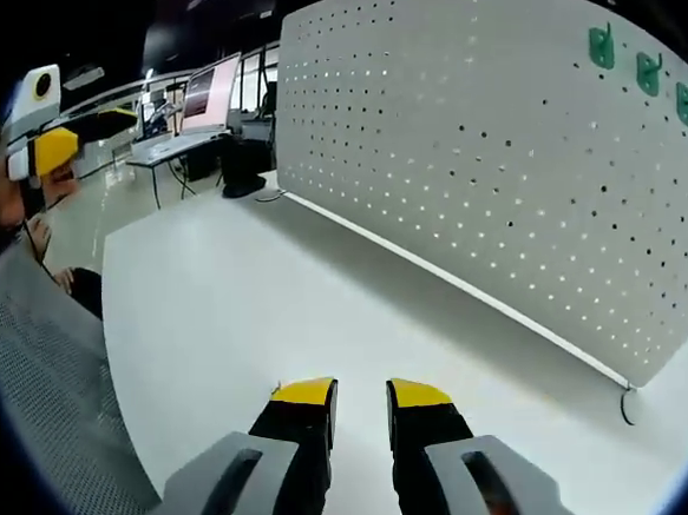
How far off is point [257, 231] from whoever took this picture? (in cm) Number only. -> 36.4
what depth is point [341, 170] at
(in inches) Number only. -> 13.6
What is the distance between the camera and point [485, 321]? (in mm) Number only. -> 235
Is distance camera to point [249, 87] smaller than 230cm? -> No
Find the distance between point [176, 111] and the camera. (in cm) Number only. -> 300.0
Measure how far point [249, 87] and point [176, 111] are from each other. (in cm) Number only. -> 210.1
